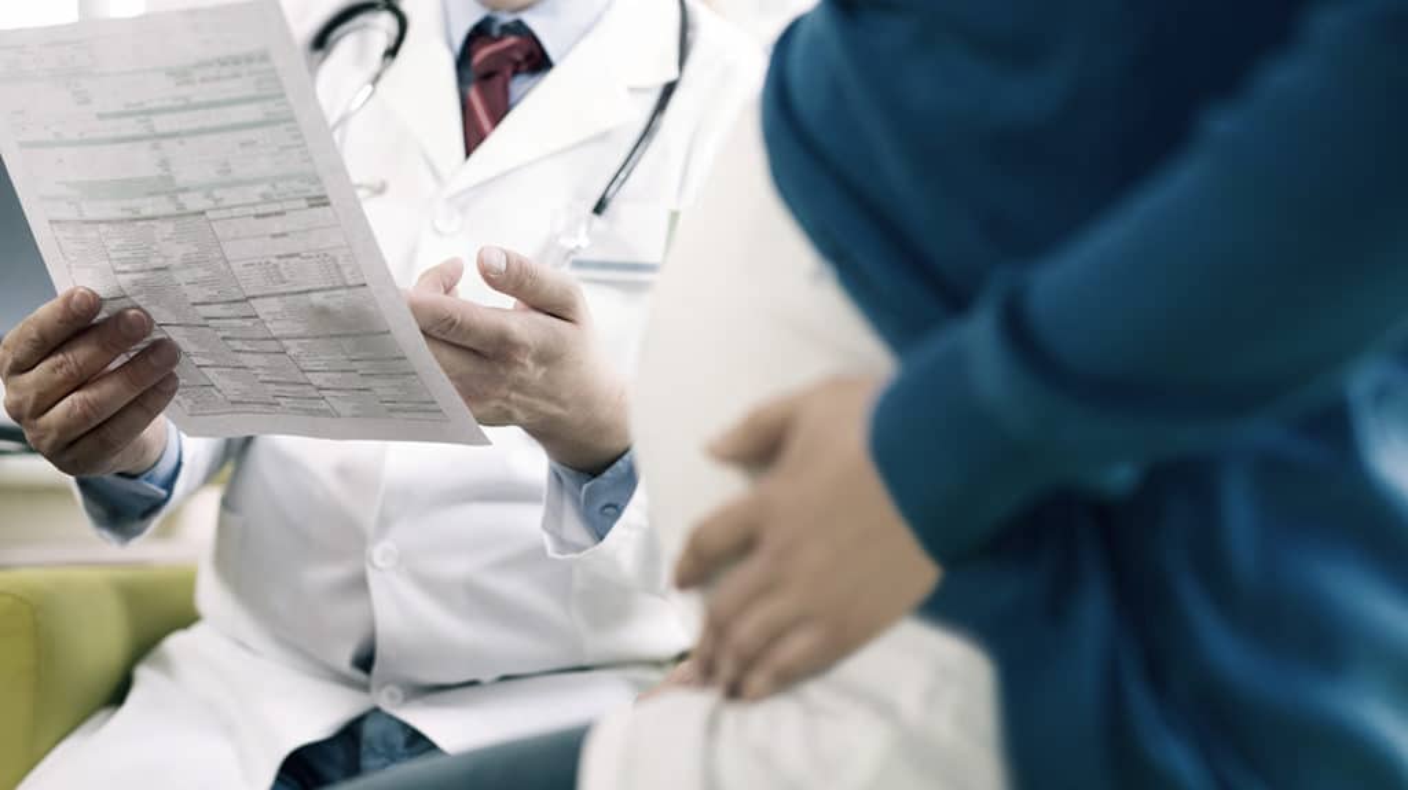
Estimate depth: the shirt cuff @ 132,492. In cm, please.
123.1 centimeters

